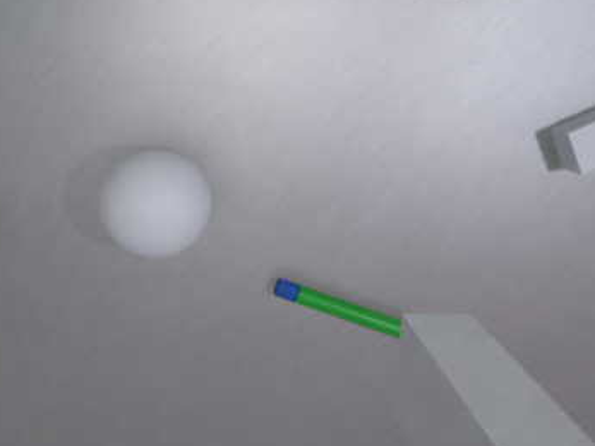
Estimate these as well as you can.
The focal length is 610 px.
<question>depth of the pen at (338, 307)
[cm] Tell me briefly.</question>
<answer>The pen at (338, 307) sits 35.3 cm from the camera.</answer>
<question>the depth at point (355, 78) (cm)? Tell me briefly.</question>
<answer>Point (355, 78) appears at a camera distance of 33.1 cm.</answer>
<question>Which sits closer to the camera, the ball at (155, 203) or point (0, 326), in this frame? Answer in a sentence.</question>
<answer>Comparing how far the ball at (155, 203) and point (0, 326) are from the camera, the nearer is the ball at (155, 203).</answer>
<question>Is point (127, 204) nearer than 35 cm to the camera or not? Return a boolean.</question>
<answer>True</answer>
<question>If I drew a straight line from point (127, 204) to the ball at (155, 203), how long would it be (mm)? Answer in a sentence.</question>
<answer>The vector from point (127, 204) to the ball at (155, 203) has a length of 13 mm.</answer>
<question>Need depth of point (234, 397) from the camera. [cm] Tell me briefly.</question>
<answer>Point (234, 397) appears at a camera distance of 37.3 cm.</answer>
